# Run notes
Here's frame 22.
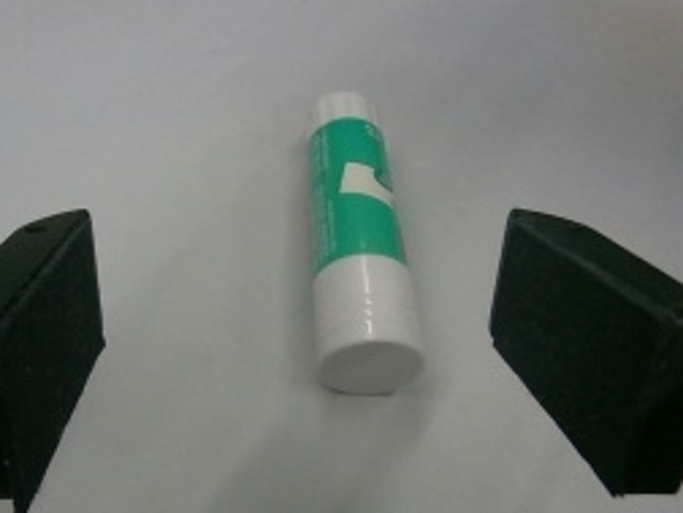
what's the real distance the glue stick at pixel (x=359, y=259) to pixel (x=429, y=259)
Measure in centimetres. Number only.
4.1
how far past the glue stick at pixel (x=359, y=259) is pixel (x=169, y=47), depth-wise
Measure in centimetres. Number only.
9.9
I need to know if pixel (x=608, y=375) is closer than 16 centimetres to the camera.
Yes
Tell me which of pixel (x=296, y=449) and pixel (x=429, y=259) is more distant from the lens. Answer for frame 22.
pixel (x=429, y=259)
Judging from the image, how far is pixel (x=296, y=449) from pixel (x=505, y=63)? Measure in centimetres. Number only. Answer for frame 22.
19.4
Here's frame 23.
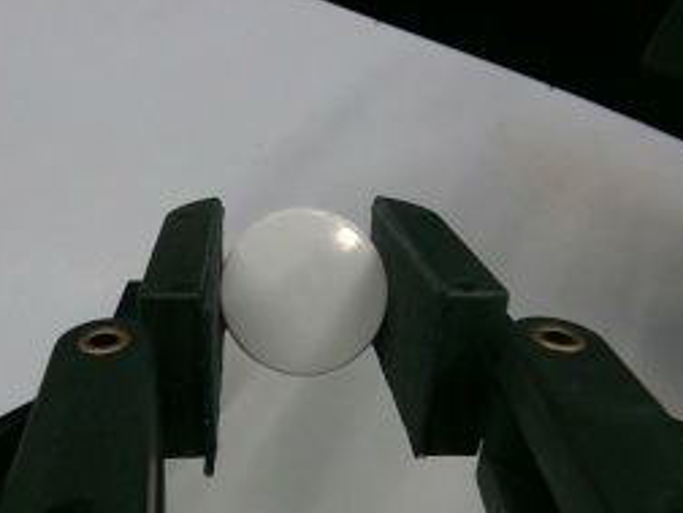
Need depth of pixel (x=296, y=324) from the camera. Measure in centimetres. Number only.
8.3
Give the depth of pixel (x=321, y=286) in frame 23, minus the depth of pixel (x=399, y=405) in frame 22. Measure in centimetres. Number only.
-6.6
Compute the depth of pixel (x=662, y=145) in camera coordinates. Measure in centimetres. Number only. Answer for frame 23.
37.7
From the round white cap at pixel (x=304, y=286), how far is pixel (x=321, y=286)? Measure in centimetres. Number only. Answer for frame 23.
0.2
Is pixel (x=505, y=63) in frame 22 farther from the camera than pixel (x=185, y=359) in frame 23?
Yes
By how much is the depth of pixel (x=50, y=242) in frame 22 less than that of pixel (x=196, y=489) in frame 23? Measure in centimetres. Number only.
10.0
